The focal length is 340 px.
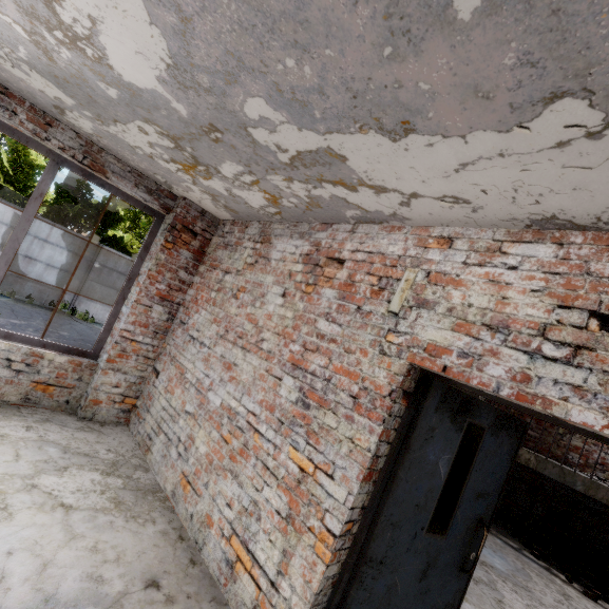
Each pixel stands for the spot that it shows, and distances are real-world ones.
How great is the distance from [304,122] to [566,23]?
1.26m

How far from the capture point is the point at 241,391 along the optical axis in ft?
10.8

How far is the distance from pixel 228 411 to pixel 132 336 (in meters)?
2.06

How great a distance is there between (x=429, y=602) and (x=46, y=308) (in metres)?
18.4

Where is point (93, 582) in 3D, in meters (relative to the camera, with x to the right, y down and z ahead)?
(-1.42, 1.87, 2.21)

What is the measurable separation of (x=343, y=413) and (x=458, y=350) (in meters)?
0.91

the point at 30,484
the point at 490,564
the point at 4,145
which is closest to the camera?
the point at 30,484

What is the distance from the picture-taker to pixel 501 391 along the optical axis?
1.82m

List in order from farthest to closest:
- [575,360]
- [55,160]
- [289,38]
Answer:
[55,160]
[575,360]
[289,38]

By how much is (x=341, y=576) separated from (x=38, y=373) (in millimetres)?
4068

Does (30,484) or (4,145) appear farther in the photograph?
(4,145)

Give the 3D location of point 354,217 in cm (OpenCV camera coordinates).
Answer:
(44, -75, 297)

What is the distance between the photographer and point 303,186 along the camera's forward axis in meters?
2.80

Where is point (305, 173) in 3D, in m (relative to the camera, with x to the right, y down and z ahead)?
(0.01, -0.98, 2.58)

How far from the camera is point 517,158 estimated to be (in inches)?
62.1

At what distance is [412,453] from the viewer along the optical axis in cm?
234

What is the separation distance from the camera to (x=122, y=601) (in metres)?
2.17

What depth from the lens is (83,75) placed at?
8.48ft

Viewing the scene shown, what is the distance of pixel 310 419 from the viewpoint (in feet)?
8.53

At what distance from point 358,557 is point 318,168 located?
8.98 ft

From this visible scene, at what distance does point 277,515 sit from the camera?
248 cm

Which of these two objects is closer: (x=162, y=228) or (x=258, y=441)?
(x=258, y=441)

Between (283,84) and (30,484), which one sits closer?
(283,84)
